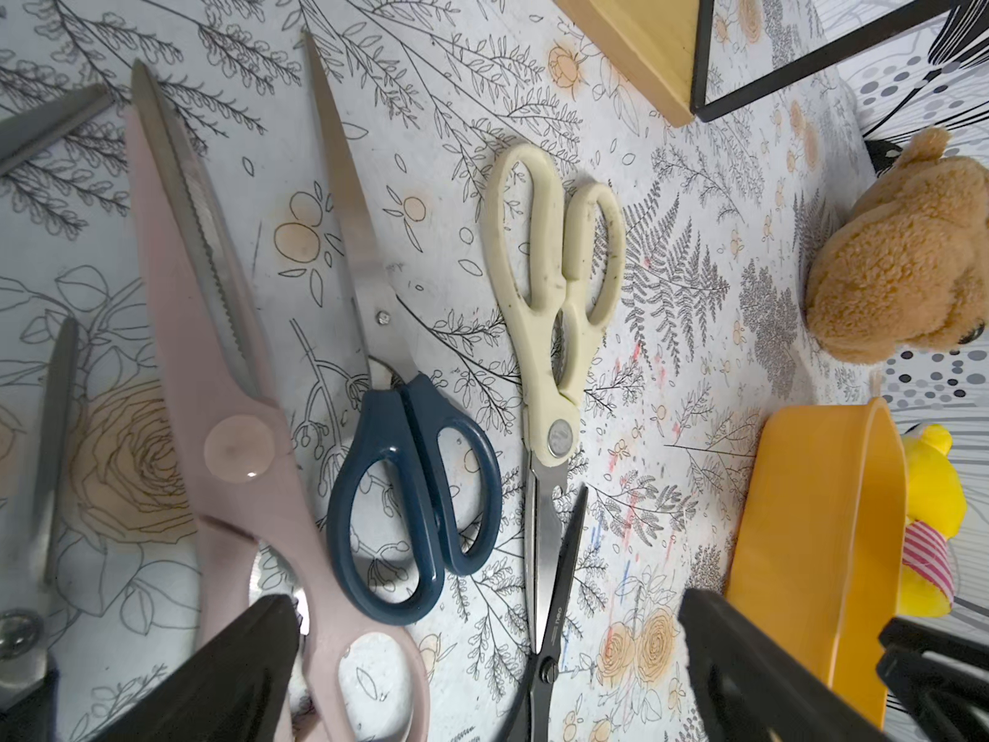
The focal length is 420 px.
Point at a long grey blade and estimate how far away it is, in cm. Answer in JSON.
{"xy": [182, 171], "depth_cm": 10.3}
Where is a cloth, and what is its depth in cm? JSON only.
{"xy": [458, 78], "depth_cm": 15.6}
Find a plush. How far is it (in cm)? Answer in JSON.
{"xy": [907, 282], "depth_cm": 31.5}
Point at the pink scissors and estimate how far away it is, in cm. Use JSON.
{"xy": [232, 436], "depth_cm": 10.6}
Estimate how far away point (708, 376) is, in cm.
27.5
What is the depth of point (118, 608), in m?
0.101
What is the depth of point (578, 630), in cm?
20.3
